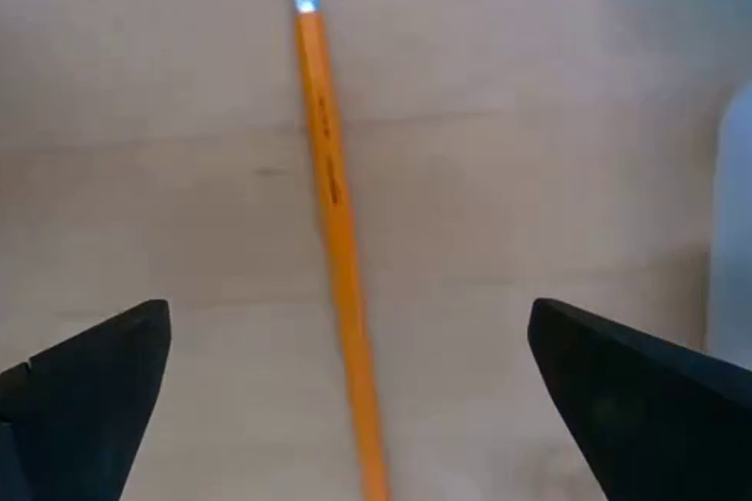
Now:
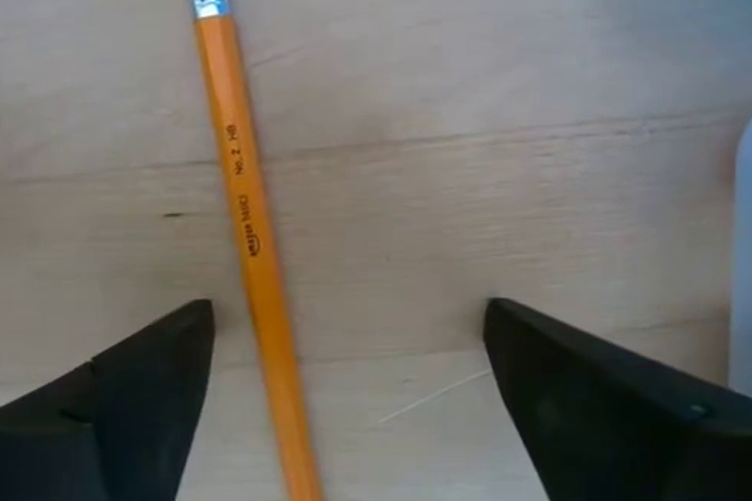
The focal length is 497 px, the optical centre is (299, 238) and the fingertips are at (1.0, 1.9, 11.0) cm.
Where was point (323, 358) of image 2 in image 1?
[383, 291]
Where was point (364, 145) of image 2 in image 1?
[424, 118]
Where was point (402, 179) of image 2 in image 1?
[450, 145]
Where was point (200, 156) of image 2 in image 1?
[292, 124]
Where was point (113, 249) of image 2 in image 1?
[216, 199]
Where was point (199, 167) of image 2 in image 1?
[290, 133]
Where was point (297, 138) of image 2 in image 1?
[370, 110]
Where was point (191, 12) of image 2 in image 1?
[291, 8]
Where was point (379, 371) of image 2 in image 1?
[428, 303]
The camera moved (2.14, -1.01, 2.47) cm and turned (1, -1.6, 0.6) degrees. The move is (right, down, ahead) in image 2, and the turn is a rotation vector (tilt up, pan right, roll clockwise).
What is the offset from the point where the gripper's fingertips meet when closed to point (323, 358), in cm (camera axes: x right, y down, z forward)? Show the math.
Match in image 1: (383, 291)
Lens distortion: small
With the camera's turn undone = (383, 291) rotated by (-1, 1.6, -0.6) degrees = (398, 299)
Parallax in x = 398 - 323 = 75 px
Pixels from centre = 398 - 299 = 99 px
Depth = (focal length · move right - pixels from centre · move ahead) / parallax = (497 · 2.14 - 99 · 2.47) / 75 = (1063.58 - 244.53) / 75 = 819.05 / 75 = 10.9 cm
Right of the camera = (x - centre x) · depth / focal length = (323 - 299) · 10.9 / 497 = 0.5 cm
Down from the camera = (y - centre y) · depth / focal length = (358 - 238) · 10.9 / 497 = 2.6 cm
From the fingertips = (right, down, depth) - fingertips = (0.5, 2.6, 10.9) - (1.0, 1.9, 11.0) = (-0.5, 0.7, -0.1) cm
Would the fingertips close on that exact spot? yes
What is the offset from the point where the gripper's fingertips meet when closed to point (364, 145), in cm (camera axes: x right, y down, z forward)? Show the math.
Match in image 1: (424, 118)
Lens distortion: small
With the camera's turn undone = (424, 118) rotated by (-1, 1.6, -0.6) degrees = (437, 125)
Parallax in x = 437 - 364 = 73 px
Pixels from centre = 437 - 299 = 138 px
Depth = (focal length · move right - pixels from centre · move ahead) / parallax = (497 · 2.14 - 138 · 2.47) / 73 = (1063.58 - 340.86) / 73 = 722.72 / 73 = 9.9 cm
Right of the camera = (x - centre x) · depth / focal length = (364 - 299) · 9.9 / 497 = 1.3 cm
Down from the camera = (y - centre y) · depth / focal length = (145 - 238) · 9.9 / 497 = -1.9 cm
From the fingertips = (right, down, depth) - fingertips = (1.3, -1.9, 9.9) - (1.0, 1.9, 11.0) = (0.3, -3.8, -1.1) cm
Would the fingertips close on that exact spot? no
